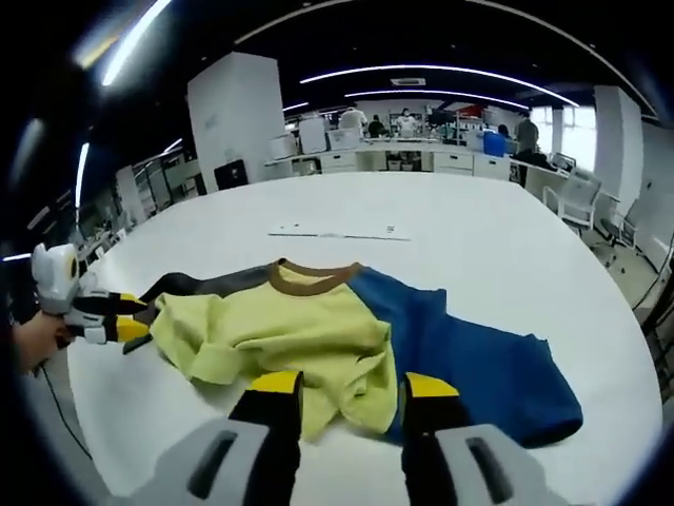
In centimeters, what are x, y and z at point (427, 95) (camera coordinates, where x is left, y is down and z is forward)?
(-211.0, -464.7, 427.1)

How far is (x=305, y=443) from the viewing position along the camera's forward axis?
0.421 ft

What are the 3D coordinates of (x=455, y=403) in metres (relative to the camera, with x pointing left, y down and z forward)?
(-0.044, 0.055, 0.071)

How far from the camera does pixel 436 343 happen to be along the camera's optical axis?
185 millimetres

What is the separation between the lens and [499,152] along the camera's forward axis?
1.651m

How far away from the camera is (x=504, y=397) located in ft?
0.405

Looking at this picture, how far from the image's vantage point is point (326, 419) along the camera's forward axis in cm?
14.2

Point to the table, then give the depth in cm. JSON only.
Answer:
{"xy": [506, 242], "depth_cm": 32.8}

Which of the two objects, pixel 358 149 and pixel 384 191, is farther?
pixel 358 149

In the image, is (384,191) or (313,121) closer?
(384,191)

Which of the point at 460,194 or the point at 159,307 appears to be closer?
the point at 159,307

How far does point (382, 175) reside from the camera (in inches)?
32.08

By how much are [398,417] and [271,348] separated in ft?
0.371

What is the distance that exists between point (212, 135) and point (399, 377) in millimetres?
3291

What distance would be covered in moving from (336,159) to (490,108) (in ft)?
15.820

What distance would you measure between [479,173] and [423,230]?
194.5 cm

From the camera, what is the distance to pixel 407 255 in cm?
32.7

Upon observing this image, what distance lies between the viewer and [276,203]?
646 mm
